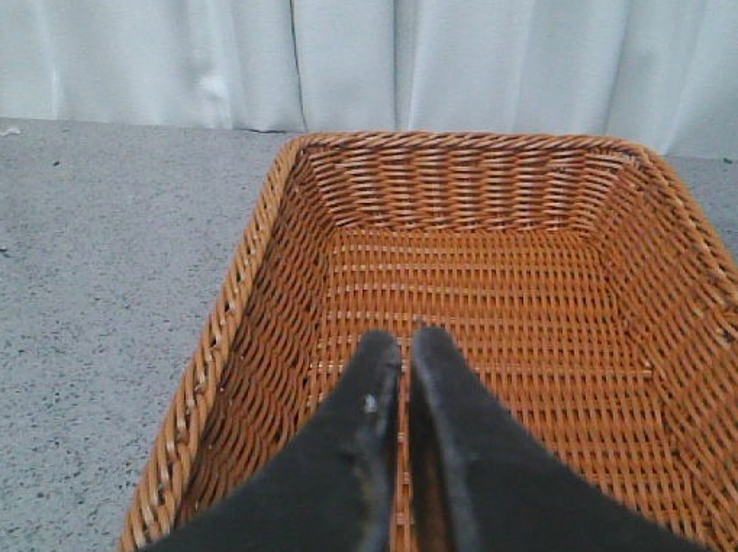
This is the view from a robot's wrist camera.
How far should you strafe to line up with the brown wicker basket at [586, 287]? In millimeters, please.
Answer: 111 to the right
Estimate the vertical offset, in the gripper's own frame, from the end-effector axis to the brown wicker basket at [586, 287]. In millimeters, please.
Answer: 115 down
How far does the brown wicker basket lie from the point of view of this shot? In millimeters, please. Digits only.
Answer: 415
